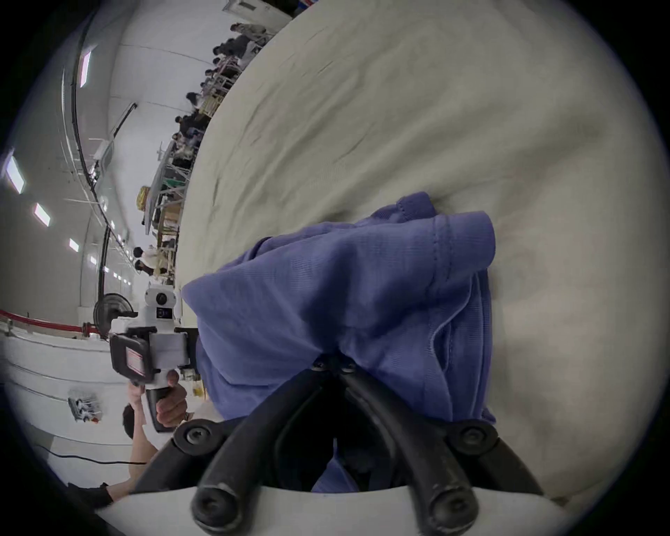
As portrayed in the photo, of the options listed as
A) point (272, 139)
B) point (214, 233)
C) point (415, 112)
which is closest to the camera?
point (415, 112)

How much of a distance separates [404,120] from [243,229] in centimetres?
19.7

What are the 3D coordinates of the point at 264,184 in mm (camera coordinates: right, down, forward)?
(-74, -88, 188)

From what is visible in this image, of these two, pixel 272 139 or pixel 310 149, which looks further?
pixel 272 139

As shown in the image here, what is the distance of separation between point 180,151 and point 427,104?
25.048 ft

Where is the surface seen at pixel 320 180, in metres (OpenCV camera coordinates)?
(-0.010, -0.062, 0.132)

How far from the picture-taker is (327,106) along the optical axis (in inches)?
5.32

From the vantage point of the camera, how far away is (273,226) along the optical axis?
0.170m

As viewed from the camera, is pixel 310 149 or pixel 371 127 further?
pixel 310 149

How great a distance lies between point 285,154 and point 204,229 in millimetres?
320

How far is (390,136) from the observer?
100mm

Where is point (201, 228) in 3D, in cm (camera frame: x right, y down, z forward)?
(-32.4, -9.5, 40.4)

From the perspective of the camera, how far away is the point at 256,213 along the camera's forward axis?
0.194 metres

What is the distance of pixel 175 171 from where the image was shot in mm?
5493

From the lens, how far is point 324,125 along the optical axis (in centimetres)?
13.6

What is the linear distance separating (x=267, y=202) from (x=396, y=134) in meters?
0.133

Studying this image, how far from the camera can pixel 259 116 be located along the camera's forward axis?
245 mm

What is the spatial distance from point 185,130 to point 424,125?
6.347 metres

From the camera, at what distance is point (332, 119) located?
13.0cm

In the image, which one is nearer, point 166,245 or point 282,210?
point 282,210

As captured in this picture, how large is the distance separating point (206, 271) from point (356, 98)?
37.1 centimetres

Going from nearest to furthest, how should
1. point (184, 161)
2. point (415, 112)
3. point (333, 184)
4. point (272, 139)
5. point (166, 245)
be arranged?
point (415, 112)
point (333, 184)
point (272, 139)
point (166, 245)
point (184, 161)

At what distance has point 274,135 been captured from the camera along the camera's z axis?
0.633ft
